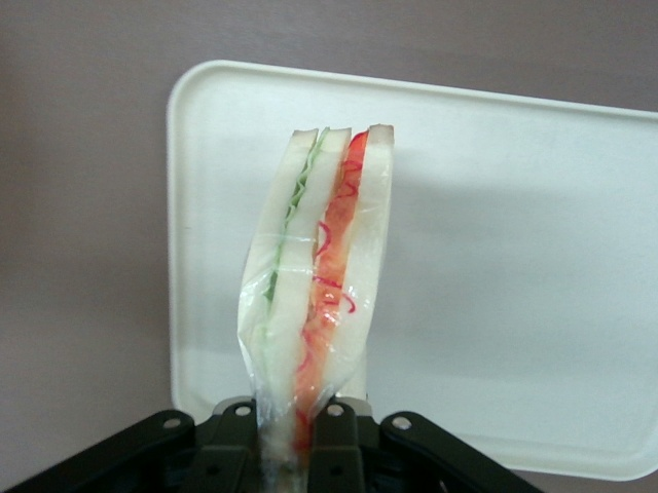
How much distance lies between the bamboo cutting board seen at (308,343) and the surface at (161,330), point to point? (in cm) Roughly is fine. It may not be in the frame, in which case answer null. null
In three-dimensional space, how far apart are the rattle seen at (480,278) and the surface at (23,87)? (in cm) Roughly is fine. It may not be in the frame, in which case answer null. null
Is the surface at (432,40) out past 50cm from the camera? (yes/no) no
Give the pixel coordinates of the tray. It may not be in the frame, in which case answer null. (514,258)
